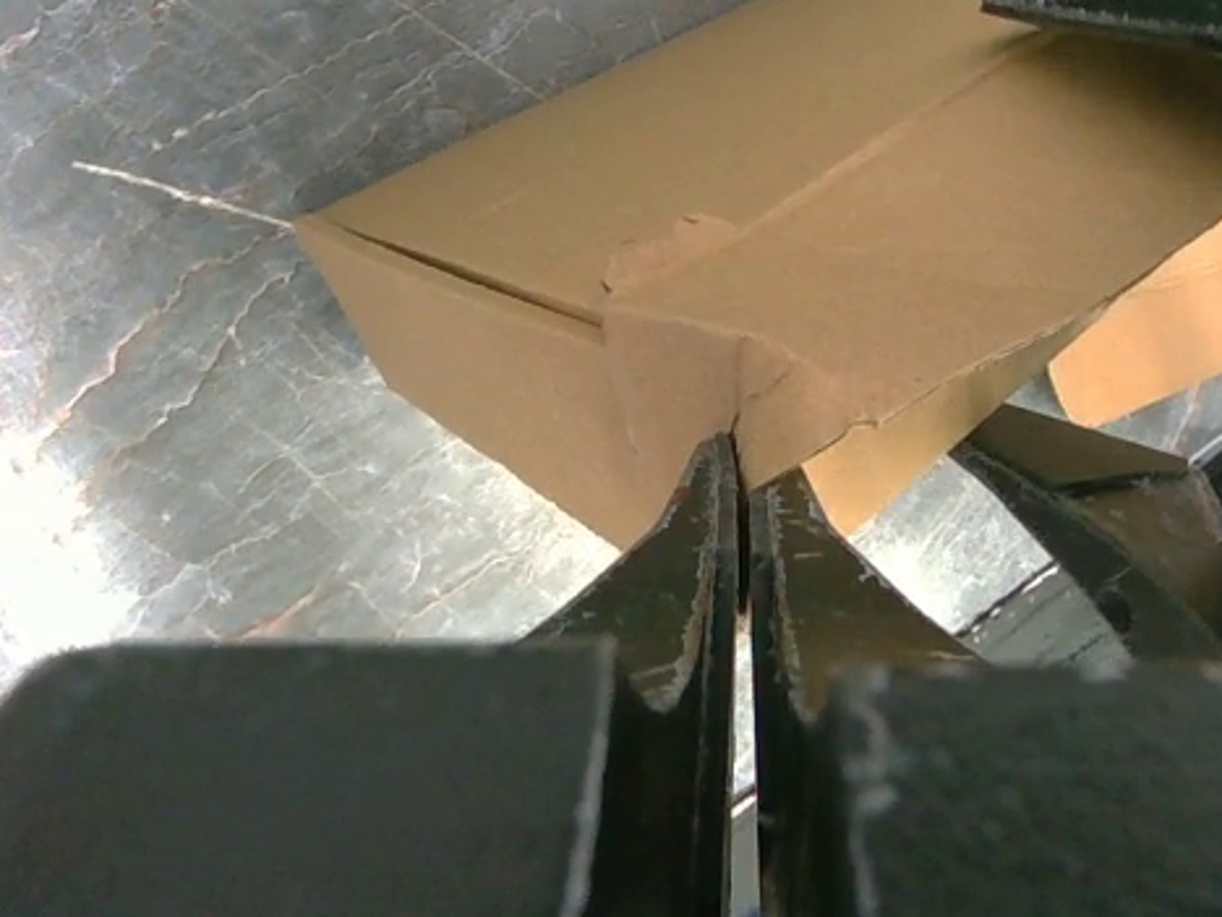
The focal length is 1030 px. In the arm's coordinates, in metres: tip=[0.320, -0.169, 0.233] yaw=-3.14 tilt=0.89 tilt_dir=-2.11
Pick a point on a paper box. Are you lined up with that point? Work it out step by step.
Paper box: at (810, 231)
Going straight down, the gripper lands at: (653, 422)
Error right in the image: about 0.026 m
Error up in the image: about 0.031 m
Image right, in the arm's axes = (cos(yaw), sin(yaw)) = (cos(-3.14), sin(-3.14)) = (-1.000, -0.002)
Image up, in the arm's axes = (-sin(yaw), cos(yaw)) = (0.002, -1.000)
Move = error right * image right + error up * image up = 0.026 * (-1.000, -0.002) + 0.031 * (0.002, -1.000) = (-0.026, -0.031) m
New position = tip + move = (0.320, -0.169) + (-0.026, -0.031) = (0.294, -0.200) m
Distance to move = sqrt((-0.026)^2 + (-0.031)^2) = 0.040 m
Lined up (within 0.02 m)? 0.040 >= 0.02, so no
